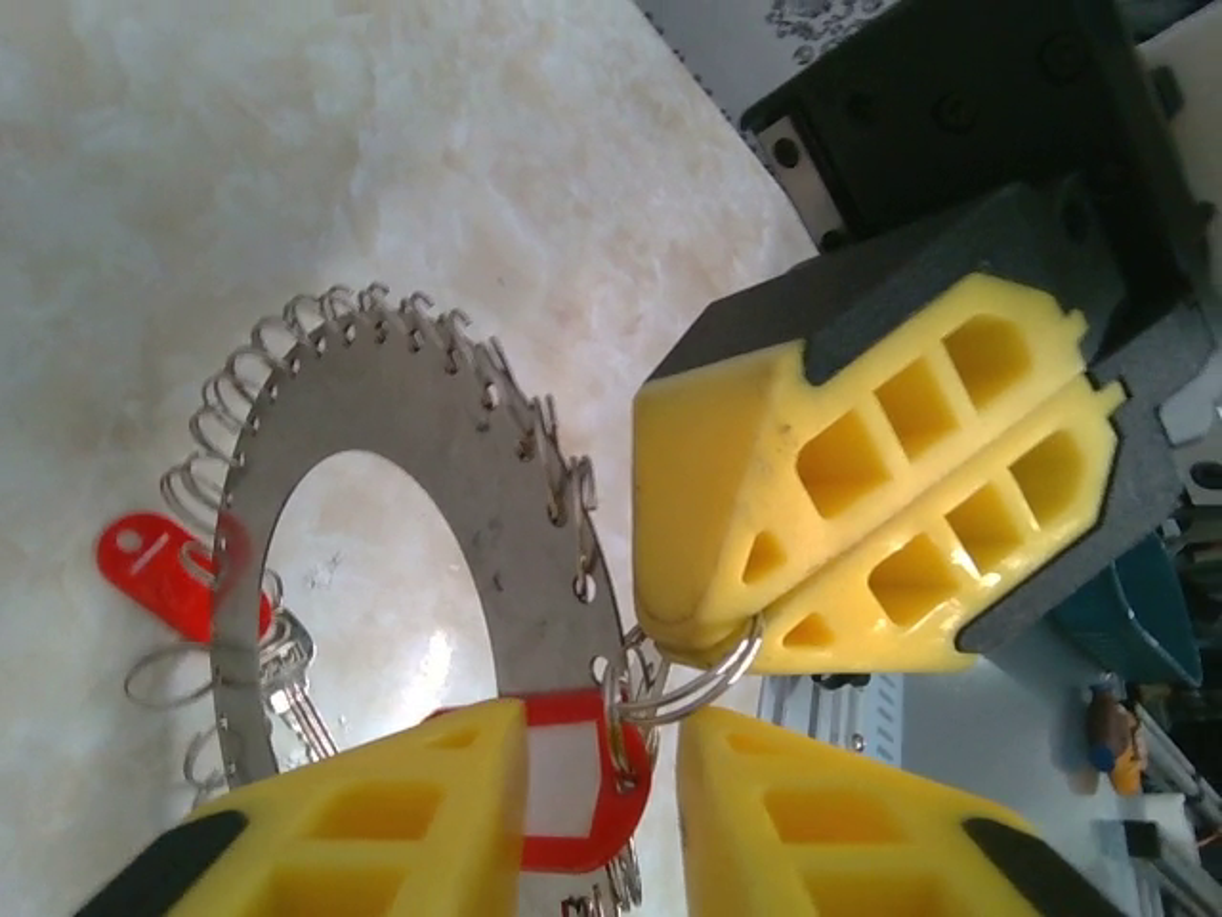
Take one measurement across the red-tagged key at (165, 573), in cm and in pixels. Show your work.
Physical span ≈ 2.1 cm
Edge pixels: (141, 606), (191, 538)
Span in the image = √((191 - 141)² + (606 - 538)²) = 84 px
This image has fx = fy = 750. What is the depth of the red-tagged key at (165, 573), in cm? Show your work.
Depth = focal length · physical span / span in the image = 750 · 2.1 / 84 = 18.8 cm
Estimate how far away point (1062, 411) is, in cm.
9.6
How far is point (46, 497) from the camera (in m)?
0.19
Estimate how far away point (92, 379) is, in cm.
20.3
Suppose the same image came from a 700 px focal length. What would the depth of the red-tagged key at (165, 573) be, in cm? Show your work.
Depth = focal length · physical span / span in the image = 700 · 2.1 / 84 = 17.5 cm
